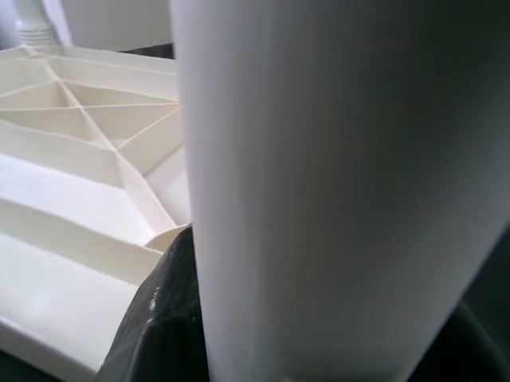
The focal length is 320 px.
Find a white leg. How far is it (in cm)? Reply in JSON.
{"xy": [34, 28], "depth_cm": 36.7}
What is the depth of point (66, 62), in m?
0.367
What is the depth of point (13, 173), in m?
0.254
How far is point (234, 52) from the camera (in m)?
0.042
